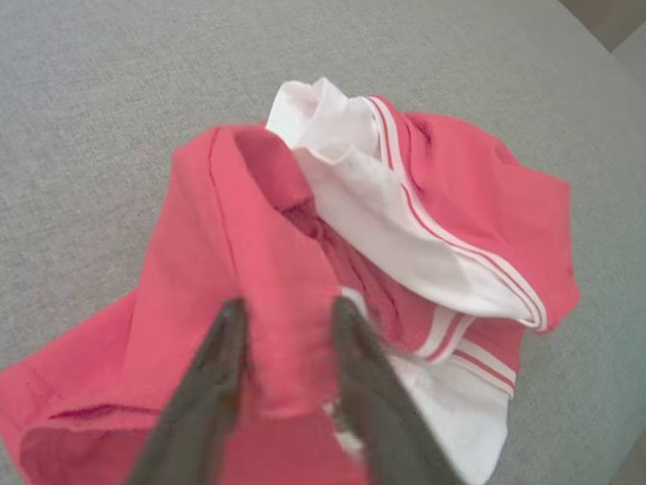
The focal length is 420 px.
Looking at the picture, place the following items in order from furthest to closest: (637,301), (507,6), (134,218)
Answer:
1. (507,6)
2. (637,301)
3. (134,218)

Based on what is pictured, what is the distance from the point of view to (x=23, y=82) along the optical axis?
0.690ft

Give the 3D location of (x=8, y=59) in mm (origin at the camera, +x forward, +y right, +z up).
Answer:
(215, -172, 101)

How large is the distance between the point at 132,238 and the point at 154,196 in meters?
0.03

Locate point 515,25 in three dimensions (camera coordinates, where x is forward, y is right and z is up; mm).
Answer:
(463, 201, 228)

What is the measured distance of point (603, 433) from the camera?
0.28m

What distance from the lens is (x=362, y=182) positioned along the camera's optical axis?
166 millimetres

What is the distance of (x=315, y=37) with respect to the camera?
1.029 feet

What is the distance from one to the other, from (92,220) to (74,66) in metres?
0.10

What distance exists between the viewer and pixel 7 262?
0.539 ft

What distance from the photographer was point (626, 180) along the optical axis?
1.321 feet

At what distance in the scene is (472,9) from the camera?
1.450 ft

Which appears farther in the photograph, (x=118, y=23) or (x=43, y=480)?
(x=118, y=23)

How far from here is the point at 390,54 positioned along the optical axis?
1.104ft

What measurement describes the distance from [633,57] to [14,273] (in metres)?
1.17

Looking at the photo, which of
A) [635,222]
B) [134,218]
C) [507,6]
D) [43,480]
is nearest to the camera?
[43,480]

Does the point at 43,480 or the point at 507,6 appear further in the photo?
the point at 507,6

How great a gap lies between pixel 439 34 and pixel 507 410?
31.8 centimetres

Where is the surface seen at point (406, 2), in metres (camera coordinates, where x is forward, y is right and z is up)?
(0.398, 0.075, 0.218)

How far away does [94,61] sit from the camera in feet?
0.77

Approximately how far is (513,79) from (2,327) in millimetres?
424

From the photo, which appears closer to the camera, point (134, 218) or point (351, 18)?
point (134, 218)

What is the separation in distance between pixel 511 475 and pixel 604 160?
1.009 feet
